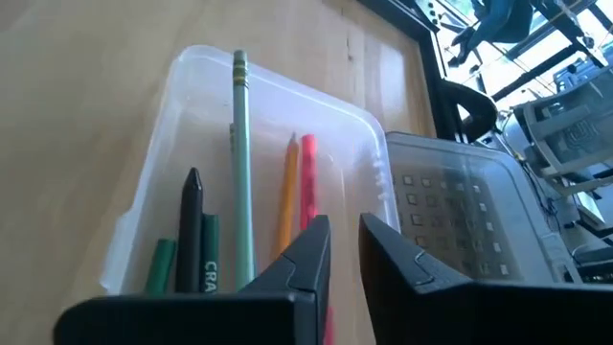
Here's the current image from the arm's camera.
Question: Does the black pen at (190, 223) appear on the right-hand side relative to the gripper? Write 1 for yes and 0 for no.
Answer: 0

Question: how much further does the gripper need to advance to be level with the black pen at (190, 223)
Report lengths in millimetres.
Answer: 31 millimetres

